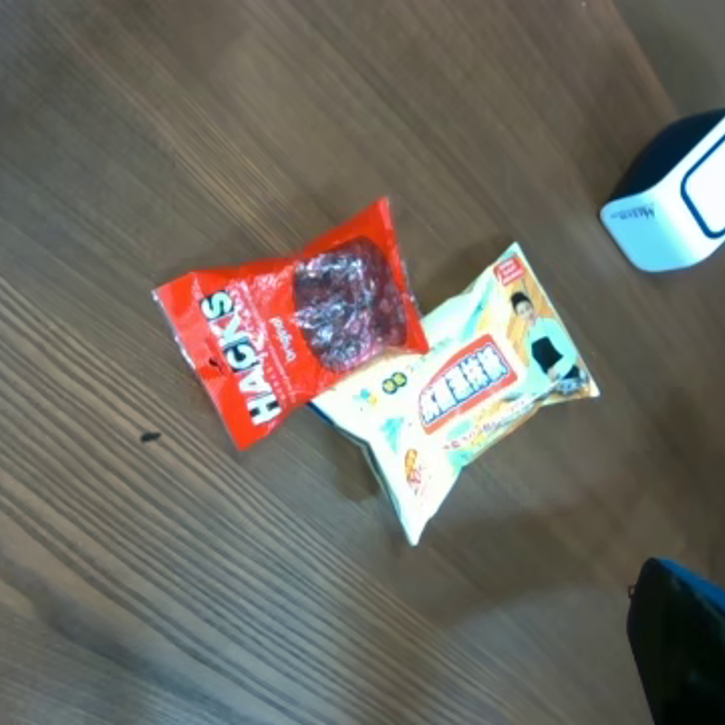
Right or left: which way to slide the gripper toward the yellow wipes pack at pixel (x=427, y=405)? right
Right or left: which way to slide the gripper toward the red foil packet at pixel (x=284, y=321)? left
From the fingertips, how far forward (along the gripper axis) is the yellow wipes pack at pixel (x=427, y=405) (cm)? 34 centimetres
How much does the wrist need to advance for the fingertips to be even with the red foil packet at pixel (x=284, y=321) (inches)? 12 inches
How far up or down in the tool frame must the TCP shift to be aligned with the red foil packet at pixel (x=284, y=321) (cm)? down: 8 centimetres
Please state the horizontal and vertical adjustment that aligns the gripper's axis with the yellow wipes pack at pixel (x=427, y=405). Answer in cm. right: 9 centimetres and down: 16 centimetres
